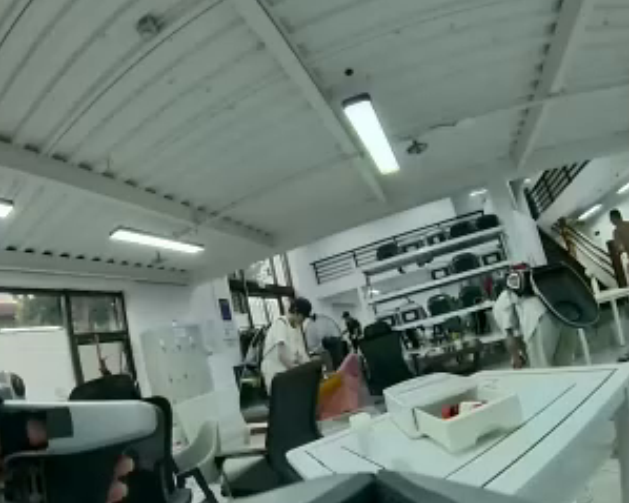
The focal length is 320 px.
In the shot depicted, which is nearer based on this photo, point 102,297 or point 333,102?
point 333,102

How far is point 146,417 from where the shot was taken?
201 millimetres

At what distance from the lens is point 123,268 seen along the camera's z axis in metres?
4.65

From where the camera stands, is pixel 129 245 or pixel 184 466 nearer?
pixel 184 466

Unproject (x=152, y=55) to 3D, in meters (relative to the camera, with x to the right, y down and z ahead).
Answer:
(-0.993, -1.195, 1.787)

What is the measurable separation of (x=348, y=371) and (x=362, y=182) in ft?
7.45

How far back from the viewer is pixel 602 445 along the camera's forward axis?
1.443 feet

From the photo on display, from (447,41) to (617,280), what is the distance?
178.68 inches

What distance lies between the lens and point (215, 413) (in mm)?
2178

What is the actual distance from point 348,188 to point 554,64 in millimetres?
2587

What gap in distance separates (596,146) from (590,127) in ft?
1.21

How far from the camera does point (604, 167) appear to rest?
11.665ft

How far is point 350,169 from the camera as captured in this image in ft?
11.79

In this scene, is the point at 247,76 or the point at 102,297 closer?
the point at 247,76

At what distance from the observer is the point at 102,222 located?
3.41 metres

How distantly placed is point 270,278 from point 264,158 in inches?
100.40

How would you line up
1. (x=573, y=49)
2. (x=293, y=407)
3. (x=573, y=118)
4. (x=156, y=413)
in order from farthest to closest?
(x=573, y=118) > (x=573, y=49) > (x=293, y=407) > (x=156, y=413)

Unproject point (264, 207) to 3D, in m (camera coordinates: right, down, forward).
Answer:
(-0.629, -0.553, 4.057)

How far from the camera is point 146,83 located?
1965 mm

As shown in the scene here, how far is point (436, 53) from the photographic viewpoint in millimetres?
2155

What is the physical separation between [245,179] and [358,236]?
222.6 centimetres

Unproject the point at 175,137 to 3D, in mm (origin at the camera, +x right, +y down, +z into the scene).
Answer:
(-1123, -930, 2548)

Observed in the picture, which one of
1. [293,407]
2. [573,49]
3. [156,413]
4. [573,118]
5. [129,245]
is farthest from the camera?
[129,245]
